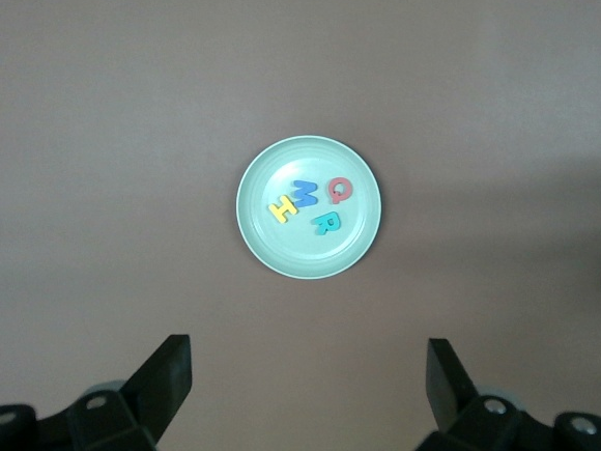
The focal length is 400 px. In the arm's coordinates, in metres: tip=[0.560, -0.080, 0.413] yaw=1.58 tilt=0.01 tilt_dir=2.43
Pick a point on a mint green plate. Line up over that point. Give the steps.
Mint green plate: at (323, 235)
Spot straight below the gripper: (326, 227)
Error right in the picture ≈ -0.005 m
Error up in the picture ≈ -0.013 m
Picture right, in the arm's axes = (cos(yaw), sin(yaw)) = (cos(1.58), sin(1.58)) = (-0.009, 1.000)
Picture up, in the arm's axes = (-sin(yaw), cos(yaw)) = (-1.000, -0.009)
Move = error right × picture right + error up × picture up = -0.005 × (-0.009, 1.000) + (-0.013) × (-1.000, -0.009) = (0.013, -0.005) m
Goal = tip + move = (0.560, -0.080) + (0.013, -0.005) = (0.573, -0.085) m
Distance to move = √(0.013² + (-0.005)²) = 0.014 m
Lined up before the move (within 0.02 m)? 0.014 < 0.02, so yes
